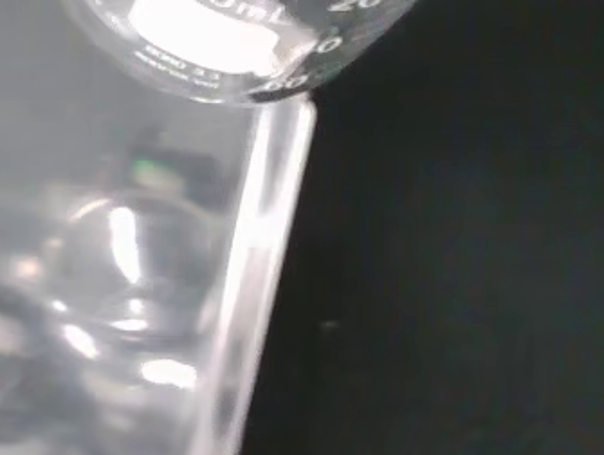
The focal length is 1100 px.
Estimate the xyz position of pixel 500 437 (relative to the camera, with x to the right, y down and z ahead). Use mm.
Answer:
(50, 54, 285)

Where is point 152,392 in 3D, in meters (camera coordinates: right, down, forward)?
(-0.036, 0.040, 0.266)

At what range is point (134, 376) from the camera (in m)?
0.267

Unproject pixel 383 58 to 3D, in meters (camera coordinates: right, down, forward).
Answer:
(0.023, -0.048, 0.319)

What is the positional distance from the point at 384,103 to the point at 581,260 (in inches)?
2.72

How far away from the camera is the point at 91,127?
0.288 metres

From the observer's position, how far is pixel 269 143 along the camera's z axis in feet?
0.975

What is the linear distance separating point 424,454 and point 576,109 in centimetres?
11.4

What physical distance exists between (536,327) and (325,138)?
0.076m

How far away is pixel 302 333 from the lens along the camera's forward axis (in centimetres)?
28.2

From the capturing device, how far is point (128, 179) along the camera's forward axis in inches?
11.22

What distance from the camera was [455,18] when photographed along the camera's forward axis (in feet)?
1.082

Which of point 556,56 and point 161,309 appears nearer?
point 161,309

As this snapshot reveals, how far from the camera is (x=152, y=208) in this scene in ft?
0.931

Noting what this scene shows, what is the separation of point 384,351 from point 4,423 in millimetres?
98

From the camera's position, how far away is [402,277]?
0.969 feet

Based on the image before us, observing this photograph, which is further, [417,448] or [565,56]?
[565,56]

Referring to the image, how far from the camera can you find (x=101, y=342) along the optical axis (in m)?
0.268

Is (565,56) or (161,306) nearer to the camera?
(161,306)

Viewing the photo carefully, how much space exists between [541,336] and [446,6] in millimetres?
102

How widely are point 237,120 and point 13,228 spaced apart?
0.220 feet
